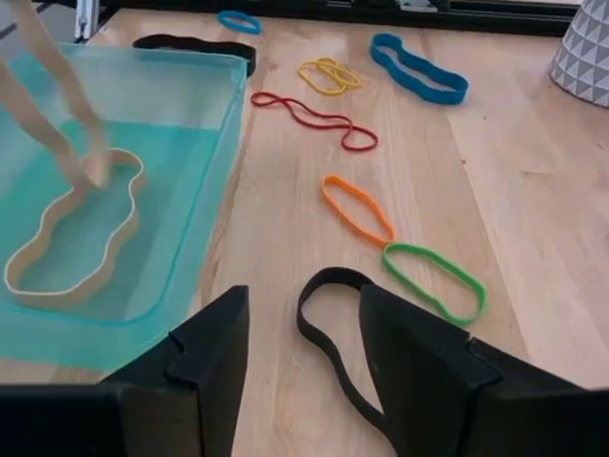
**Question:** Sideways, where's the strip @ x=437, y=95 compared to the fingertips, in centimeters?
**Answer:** It's 16.5 cm to the right.

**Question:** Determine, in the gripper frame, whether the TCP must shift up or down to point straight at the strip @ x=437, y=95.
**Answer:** Shift up.

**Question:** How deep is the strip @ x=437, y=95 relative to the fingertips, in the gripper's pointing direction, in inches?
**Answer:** Approx. 13.5 in.

